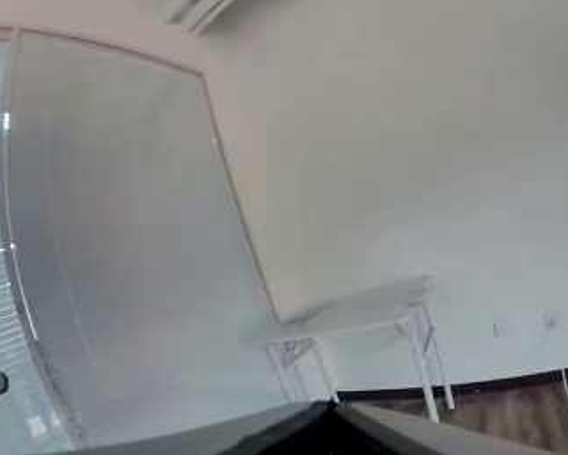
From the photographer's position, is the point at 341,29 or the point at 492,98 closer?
the point at 492,98

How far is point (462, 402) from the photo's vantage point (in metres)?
0.88

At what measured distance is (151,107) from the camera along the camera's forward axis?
123.5 centimetres

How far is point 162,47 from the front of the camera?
1.35 m

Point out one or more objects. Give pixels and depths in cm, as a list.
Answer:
- distant table (362, 310): 98.0 cm

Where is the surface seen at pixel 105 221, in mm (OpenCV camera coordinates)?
(-666, -42, 948)

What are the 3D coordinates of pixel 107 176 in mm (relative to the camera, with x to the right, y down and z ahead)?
(-690, -214, 997)

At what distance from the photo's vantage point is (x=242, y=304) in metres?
1.28

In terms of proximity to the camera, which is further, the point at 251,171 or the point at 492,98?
the point at 251,171

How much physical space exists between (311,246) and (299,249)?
0.09m

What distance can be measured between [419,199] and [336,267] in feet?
1.75

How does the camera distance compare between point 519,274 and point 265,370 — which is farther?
point 265,370

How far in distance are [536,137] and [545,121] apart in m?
0.08

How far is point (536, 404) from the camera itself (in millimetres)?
636

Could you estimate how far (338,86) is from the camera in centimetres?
126.7

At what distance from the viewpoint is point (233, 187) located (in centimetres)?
148.0

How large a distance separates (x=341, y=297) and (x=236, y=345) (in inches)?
22.41

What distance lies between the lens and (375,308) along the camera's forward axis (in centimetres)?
93.4
